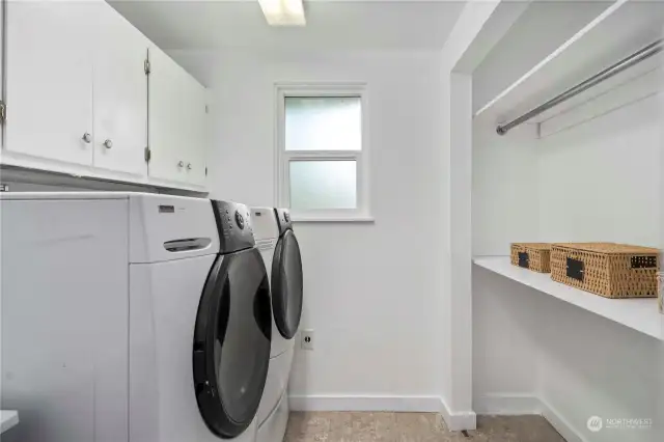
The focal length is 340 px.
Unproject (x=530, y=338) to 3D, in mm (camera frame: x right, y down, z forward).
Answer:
(1310, 776, 2236)

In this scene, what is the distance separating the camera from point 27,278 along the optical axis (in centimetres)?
75

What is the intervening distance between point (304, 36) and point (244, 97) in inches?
22.1

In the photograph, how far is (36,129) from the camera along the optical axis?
3.55ft

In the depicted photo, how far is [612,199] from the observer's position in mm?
1655

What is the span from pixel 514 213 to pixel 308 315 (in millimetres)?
1529

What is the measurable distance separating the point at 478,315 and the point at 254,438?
5.38 feet

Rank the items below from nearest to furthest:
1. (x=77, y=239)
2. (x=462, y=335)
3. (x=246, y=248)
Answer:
(x=77, y=239)
(x=246, y=248)
(x=462, y=335)

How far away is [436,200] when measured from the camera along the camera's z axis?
227 centimetres

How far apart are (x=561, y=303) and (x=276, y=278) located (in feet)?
5.66

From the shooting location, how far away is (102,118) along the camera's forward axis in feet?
4.44

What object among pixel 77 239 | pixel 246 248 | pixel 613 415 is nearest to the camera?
pixel 77 239

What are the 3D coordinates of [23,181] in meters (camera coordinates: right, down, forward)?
(-1.12, -0.15, 1.24)

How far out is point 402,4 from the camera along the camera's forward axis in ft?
5.81

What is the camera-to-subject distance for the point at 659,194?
1.42m

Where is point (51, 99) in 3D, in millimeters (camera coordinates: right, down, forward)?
(-931, -405, 1126)

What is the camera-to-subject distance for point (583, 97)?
5.43 feet

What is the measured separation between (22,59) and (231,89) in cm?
137

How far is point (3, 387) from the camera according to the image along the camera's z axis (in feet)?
2.51

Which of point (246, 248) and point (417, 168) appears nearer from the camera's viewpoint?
point (246, 248)

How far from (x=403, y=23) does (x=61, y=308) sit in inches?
80.6

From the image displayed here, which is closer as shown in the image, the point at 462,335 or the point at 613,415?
the point at 613,415

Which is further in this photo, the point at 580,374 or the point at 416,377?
the point at 416,377
